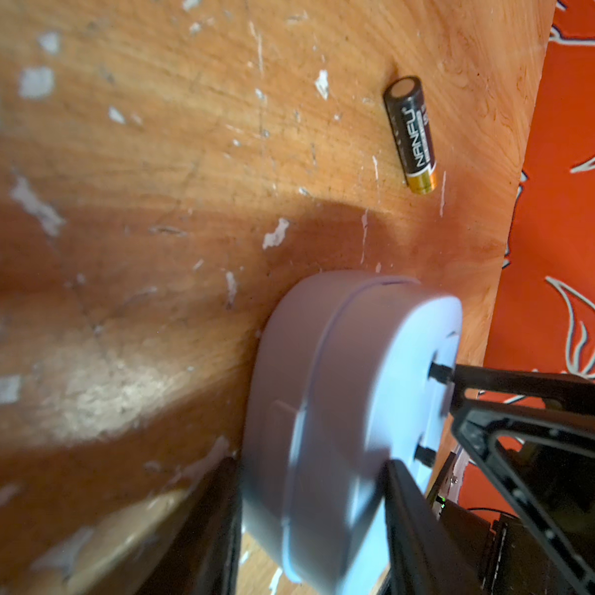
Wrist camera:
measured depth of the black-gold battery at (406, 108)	12.6 cm
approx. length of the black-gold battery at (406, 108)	4.9 cm
